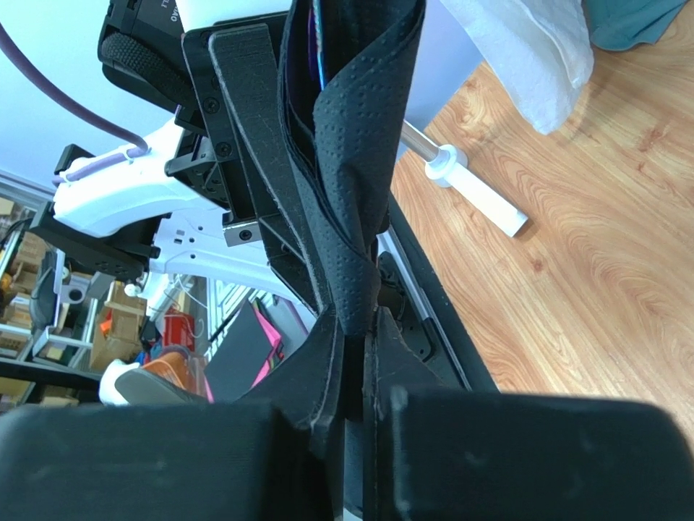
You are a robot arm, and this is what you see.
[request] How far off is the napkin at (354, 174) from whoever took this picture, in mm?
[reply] 105 mm.
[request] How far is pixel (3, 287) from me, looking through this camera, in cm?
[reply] 410.2 cm.
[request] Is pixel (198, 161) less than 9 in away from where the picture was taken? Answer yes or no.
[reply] No.
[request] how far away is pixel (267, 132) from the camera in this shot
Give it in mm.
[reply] 168 mm.
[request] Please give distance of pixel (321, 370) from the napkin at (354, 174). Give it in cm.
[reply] 4.3 cm.
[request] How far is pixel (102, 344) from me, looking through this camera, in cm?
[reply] 392.2 cm.
